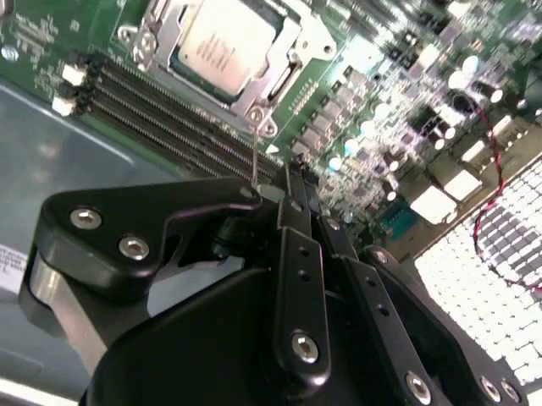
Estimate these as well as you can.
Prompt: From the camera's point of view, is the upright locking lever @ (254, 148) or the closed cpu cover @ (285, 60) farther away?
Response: The upright locking lever.

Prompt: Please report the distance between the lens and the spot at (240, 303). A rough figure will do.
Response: 76 mm.

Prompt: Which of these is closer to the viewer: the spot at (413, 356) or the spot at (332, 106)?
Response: The spot at (413, 356).

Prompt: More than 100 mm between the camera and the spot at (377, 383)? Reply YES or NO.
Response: NO.

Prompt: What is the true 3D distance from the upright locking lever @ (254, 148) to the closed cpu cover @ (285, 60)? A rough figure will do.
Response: 56 mm.

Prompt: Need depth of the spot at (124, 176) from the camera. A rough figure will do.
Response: 201 mm.

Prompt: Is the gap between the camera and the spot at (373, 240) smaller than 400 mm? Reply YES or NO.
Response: YES.

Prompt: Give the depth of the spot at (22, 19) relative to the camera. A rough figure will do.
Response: 179 mm.

